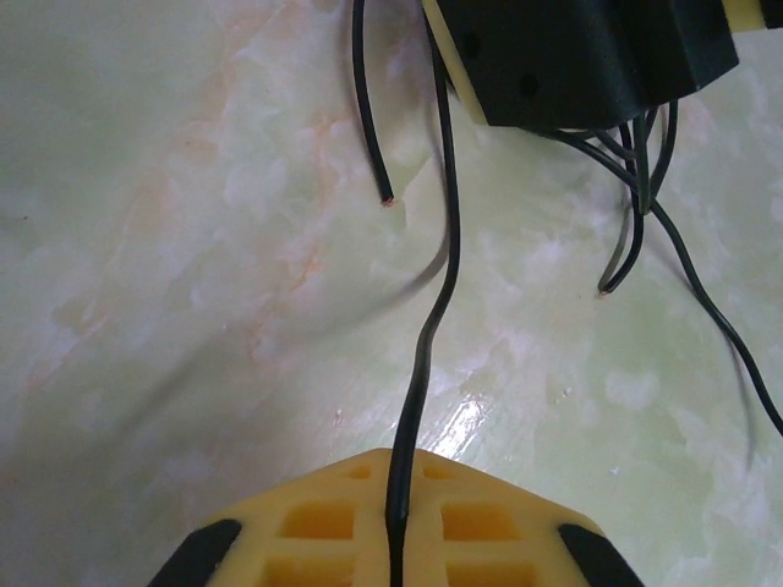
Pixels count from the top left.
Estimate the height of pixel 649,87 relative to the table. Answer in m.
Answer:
It's 0.068 m up.
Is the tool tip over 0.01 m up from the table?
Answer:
yes
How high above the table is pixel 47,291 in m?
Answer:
Its height is 0.000 m.
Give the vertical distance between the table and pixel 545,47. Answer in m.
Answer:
Its height is 0.058 m.
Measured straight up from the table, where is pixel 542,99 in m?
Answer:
It's 0.051 m up.
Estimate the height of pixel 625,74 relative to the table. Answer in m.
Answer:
Its height is 0.067 m.
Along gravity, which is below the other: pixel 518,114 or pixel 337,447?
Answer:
It's pixel 337,447.
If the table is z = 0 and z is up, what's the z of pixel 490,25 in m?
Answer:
Its height is 0.049 m.
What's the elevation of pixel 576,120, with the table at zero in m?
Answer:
Its height is 0.056 m.
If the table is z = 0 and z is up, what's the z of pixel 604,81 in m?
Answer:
It's 0.065 m up.
